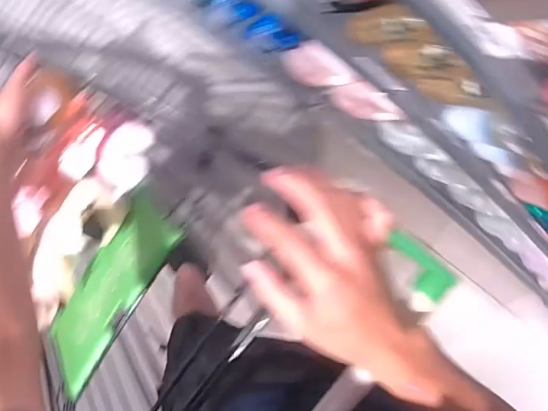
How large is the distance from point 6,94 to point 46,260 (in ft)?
0.816

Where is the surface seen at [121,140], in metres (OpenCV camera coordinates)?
(-0.193, -0.086, 0.572)

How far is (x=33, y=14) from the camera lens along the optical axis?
96.3 cm

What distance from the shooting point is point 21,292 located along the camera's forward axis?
0.339m

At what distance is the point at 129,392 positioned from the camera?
701 millimetres

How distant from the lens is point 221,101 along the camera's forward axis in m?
1.169

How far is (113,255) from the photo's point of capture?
23.56 inches

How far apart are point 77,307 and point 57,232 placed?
10.8 cm

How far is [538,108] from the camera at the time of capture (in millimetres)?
557

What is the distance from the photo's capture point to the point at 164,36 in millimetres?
1060

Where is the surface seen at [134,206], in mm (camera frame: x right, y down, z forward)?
(-187, -2, 616)

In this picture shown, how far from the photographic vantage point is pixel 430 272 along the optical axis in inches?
14.65

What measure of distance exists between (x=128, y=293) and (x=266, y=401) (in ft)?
0.754

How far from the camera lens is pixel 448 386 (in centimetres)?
32.1

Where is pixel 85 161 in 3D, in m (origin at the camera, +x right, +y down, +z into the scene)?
(-0.220, -0.056, 0.518)

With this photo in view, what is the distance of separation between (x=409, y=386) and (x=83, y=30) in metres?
1.073

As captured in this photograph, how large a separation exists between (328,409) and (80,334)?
35.3 cm
